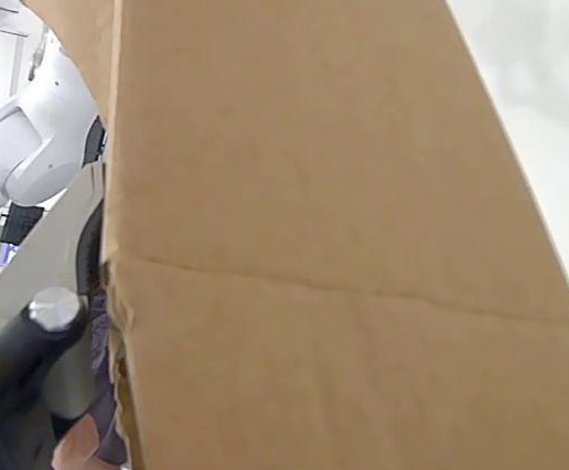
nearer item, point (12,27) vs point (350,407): point (350,407)
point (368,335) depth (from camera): 0.075 m
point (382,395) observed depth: 0.072 m
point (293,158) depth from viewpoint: 0.083 m
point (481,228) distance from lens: 0.093 m
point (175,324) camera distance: 0.065 m
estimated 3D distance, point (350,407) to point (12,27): 6.569 m
